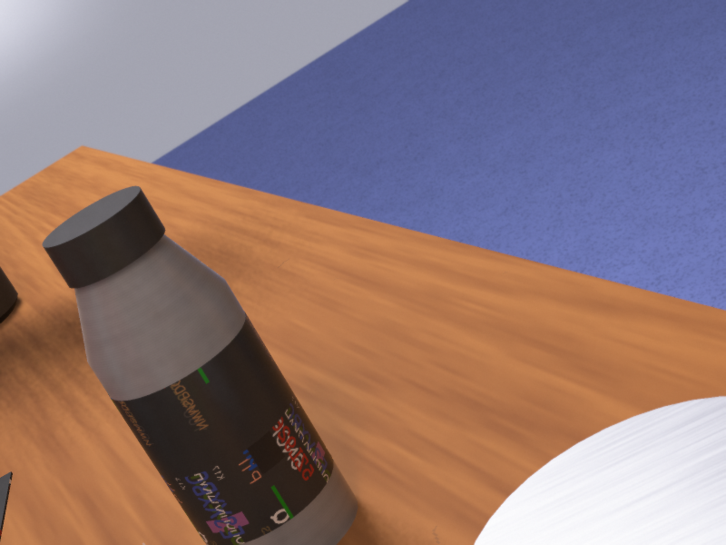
<question>Taking the bottle at 197,382 as the reference, how far behind it is the spot at 289,238 in depth? Use cm. Just the number.</question>
<answer>30.3</answer>
<question>Estimate how far from the lens the spot at 624,99 is. Use cm. Just the number.</question>
<answer>301.6</answer>
<question>If I'm looking through this camera, how far away is the spot at 545,196? Use cm. Just the number.</question>
<answer>273.8</answer>
<question>how much behind the spot at 663,483 is the spot at 72,247
Use cm. Just the number.</question>
<answer>8.8</answer>
<question>For this image, determine the depth of the spot at 485,407. Use cm. Just the number.</question>
<answer>42.4</answer>
